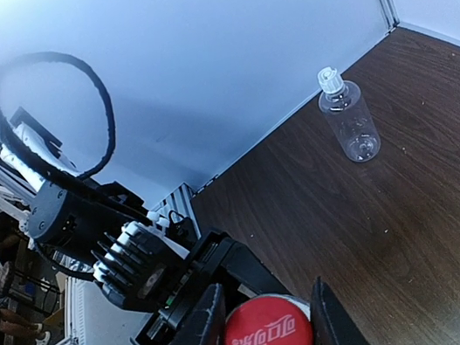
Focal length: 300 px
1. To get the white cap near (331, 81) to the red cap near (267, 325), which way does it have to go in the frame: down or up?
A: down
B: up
A
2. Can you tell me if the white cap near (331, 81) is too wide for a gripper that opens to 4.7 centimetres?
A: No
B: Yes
A
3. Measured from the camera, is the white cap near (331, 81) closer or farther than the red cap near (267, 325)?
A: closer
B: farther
B
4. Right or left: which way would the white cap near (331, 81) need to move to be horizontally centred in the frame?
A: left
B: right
A
